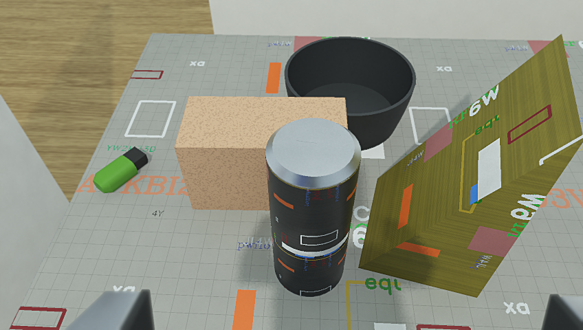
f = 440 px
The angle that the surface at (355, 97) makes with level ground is 0°.
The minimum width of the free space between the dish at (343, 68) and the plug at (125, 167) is 5.6 in.
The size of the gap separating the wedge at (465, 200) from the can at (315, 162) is 0.5 in.
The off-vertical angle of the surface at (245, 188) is 0°.
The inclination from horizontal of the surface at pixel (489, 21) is 90°.
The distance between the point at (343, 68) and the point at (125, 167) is 9.7 in.
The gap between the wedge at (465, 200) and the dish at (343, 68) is 1.4 in.
